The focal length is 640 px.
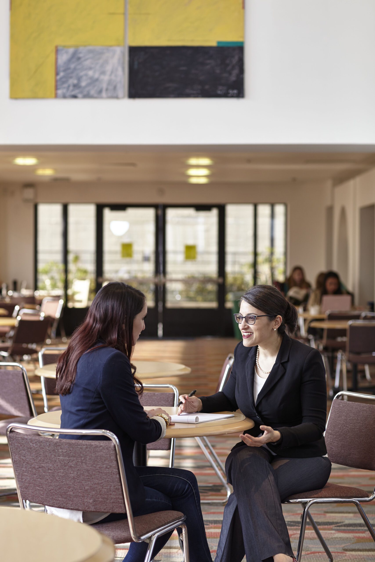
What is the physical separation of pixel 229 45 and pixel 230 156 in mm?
3272

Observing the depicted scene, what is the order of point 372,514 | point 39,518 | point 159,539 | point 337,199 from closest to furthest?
point 39,518, point 159,539, point 372,514, point 337,199

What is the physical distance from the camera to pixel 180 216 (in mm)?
14430

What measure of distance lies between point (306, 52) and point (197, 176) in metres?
6.31

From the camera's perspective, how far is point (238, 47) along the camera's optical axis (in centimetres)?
678

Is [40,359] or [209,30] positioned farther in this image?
[209,30]

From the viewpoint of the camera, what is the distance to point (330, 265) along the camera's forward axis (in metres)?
13.5

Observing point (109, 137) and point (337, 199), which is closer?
point (109, 137)

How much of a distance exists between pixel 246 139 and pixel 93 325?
193 inches

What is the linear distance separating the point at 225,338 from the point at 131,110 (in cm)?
799

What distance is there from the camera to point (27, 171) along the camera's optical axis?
12.3 m

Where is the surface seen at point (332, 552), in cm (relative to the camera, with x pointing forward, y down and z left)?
(326, 138, -74)

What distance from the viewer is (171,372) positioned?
414cm

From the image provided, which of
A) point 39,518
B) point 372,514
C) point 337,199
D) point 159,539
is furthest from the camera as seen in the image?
point 337,199

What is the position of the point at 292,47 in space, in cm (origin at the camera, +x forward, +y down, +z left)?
(680, -248, -111)

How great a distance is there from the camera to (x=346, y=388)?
25.5 feet

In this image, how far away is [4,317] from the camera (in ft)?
27.6

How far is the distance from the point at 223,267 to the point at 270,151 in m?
7.07

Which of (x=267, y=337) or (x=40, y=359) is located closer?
(x=267, y=337)

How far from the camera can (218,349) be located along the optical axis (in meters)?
12.1

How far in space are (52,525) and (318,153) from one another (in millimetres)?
8763

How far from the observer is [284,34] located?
6789 mm

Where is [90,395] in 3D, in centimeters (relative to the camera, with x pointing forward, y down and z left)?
(224, 40, 34)
